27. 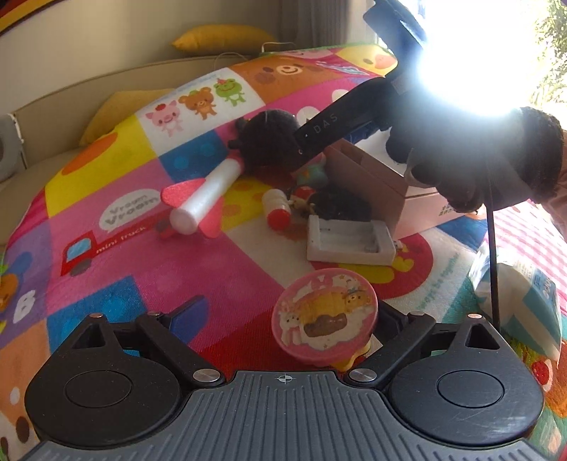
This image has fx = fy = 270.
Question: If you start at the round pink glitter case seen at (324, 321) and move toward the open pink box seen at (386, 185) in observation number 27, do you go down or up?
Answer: Up

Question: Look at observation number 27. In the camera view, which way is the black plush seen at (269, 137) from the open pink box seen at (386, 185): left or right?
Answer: Left

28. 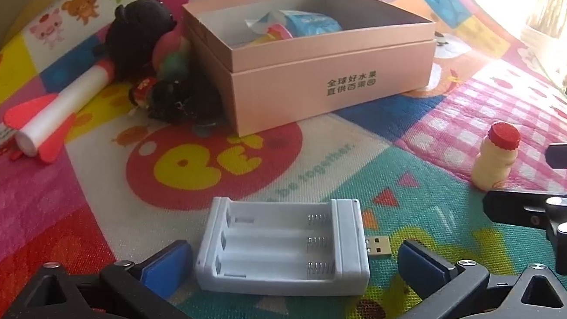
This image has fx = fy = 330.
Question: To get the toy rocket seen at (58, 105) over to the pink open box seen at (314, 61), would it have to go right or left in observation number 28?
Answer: Right

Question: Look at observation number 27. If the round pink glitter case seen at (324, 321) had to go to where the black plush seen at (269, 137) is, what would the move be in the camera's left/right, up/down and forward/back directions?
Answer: 0.04 m left, 0.16 m up, 0.19 m forward

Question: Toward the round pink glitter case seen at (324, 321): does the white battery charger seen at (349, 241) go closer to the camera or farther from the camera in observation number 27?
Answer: Closer

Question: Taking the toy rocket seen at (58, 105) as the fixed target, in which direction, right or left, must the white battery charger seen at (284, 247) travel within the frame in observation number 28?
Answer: Left

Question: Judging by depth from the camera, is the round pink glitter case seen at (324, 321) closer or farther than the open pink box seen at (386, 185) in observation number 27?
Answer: Closer

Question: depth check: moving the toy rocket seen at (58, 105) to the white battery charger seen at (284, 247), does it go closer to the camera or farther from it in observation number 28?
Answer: Closer

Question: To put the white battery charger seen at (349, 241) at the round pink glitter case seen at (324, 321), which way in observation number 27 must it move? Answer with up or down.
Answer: Down

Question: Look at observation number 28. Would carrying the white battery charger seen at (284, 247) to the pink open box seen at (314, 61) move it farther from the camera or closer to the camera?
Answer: Farther

